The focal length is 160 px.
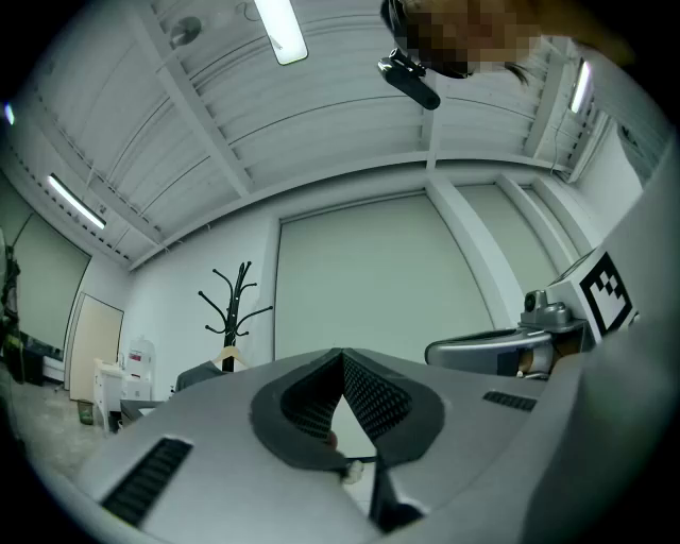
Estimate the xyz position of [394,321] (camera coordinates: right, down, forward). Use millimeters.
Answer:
(360, 326, 1005)

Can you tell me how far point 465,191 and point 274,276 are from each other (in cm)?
214.2

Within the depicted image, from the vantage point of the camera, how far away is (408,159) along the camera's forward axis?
4.254 ft

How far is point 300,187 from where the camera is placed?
5.244 ft

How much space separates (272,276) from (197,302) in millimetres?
802

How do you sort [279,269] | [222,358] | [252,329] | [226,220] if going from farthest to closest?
[226,220] > [279,269] > [252,329] > [222,358]

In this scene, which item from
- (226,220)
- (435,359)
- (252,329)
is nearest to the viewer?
(435,359)

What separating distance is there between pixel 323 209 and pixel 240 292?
1.15m

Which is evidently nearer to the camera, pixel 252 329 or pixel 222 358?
pixel 222 358

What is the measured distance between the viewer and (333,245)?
138.1 centimetres

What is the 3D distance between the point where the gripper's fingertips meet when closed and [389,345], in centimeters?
98.2

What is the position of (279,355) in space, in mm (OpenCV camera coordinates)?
(-436, 604, 1045)

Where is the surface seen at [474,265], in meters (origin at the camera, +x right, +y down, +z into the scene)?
(1.001, -0.054, 0.992)

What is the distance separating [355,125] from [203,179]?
1.69 meters

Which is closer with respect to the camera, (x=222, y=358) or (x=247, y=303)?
(x=222, y=358)

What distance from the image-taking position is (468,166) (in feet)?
4.38

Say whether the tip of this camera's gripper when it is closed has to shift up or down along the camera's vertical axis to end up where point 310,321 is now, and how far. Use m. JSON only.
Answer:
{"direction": "down", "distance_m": 0.303}

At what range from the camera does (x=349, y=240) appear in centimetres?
137.2

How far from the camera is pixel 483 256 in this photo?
2.928ft

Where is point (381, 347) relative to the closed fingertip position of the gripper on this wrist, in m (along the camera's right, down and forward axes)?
(0.258, 0.431, 0.839)

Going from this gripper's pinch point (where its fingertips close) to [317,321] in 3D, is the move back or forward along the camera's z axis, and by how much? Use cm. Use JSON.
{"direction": "forward", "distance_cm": 100.0}

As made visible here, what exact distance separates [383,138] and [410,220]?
0.87 m

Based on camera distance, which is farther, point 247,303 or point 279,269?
point 279,269

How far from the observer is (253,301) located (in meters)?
1.06

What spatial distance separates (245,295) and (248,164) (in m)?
1.33

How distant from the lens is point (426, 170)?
1.38 m

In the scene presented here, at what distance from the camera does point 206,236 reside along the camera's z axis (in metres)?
1.64
